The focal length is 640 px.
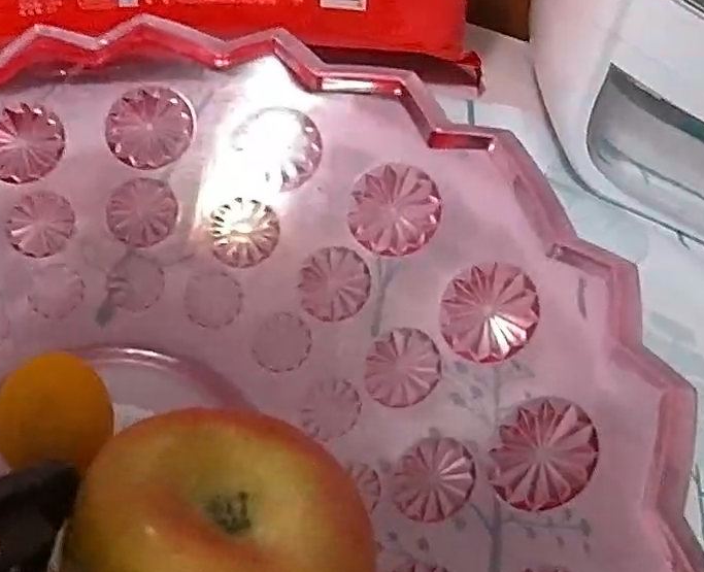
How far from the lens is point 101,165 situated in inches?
7.78

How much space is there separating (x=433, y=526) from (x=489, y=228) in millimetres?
84

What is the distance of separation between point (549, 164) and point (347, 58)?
115 mm

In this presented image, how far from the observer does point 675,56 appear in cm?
22.3

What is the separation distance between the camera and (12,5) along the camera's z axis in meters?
0.254

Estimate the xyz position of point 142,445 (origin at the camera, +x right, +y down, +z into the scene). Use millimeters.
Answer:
(-35, 27, 100)

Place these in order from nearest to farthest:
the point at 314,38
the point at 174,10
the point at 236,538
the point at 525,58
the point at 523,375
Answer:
the point at 236,538 < the point at 523,375 < the point at 174,10 < the point at 314,38 < the point at 525,58

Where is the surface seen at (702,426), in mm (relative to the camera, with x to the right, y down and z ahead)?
(145, 46, 224)

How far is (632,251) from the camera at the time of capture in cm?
28.1

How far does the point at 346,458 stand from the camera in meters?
0.171

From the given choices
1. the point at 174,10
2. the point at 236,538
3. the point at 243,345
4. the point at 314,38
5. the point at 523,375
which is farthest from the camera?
the point at 314,38

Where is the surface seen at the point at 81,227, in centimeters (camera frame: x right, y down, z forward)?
(-8.7, -2.2, 19.5)

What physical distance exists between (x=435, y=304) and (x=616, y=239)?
14.8 centimetres

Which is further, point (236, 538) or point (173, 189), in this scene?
point (173, 189)

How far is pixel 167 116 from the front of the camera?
0.201m

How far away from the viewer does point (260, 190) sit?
8.00 inches

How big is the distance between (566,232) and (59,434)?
141 millimetres

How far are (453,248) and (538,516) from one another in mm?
81

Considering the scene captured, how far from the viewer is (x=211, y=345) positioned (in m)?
0.193

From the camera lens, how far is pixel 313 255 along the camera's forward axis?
0.651 ft

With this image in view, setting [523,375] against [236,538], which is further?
[523,375]

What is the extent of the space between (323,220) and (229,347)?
50 millimetres

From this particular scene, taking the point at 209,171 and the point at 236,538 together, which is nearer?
the point at 236,538
